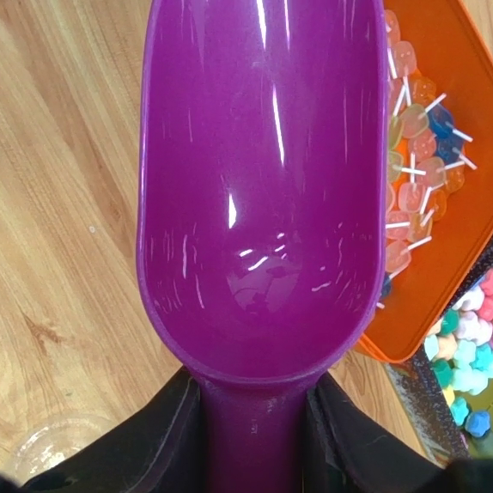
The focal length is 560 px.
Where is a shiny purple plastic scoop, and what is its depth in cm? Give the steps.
Pixel: (262, 190)
Endpoints: (145, 305), (373, 311)
Size in pixels = sqrt((373 - 145)^2 + (311 - 305)^2) = 228 px
Actual size: about 4.9 cm
Depth = focal length * actual size / size in pixels = 560 * 4.9 / 228 = 12.0 cm
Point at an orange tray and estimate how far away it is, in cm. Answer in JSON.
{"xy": [457, 65], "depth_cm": 35.4}
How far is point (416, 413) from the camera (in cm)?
43.3
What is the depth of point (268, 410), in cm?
11.9
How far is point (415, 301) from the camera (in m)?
0.377
